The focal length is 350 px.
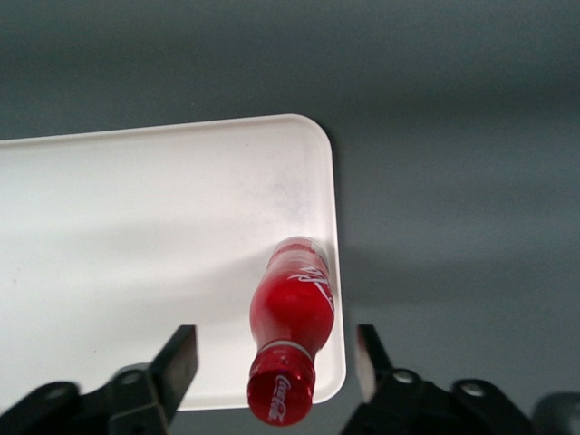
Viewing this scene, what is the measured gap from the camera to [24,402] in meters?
0.093

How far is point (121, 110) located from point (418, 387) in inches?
12.16

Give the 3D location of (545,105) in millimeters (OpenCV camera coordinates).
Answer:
(212, -95, 292)

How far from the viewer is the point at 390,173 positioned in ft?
0.996

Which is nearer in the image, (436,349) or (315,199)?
(315,199)

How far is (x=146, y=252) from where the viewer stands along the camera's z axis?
31.9 cm

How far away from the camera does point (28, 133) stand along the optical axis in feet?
1.003

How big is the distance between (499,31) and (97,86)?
13.43 inches

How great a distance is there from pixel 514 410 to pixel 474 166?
255 millimetres

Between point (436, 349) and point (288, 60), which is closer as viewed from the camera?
point (288, 60)

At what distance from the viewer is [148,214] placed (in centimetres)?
31.3

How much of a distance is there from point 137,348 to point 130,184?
0.517 feet

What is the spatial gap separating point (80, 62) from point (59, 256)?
17.4 centimetres

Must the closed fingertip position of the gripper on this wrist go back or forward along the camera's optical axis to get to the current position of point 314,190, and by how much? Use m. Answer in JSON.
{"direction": "forward", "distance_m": 0.151}

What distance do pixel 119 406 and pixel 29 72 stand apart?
328 millimetres

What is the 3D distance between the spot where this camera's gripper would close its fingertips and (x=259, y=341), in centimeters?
2.7

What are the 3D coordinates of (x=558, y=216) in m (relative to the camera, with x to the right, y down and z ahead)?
(0.234, -0.001, 0.306)

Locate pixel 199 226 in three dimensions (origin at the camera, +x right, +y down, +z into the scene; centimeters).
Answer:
(-8.5, 0.8, 31.4)

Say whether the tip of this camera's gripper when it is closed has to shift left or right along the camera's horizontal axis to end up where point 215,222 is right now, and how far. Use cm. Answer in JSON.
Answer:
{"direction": "left", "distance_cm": 6.1}

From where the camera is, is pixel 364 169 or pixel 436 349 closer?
pixel 364 169

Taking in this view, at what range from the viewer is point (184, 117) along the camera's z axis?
0.300 metres

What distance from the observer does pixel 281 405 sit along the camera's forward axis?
5.49 inches

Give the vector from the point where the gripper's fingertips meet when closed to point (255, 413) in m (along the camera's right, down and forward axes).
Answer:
(-0.006, 0.027, -0.014)

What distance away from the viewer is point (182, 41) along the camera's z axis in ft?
0.955

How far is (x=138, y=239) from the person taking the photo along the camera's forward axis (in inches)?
12.49
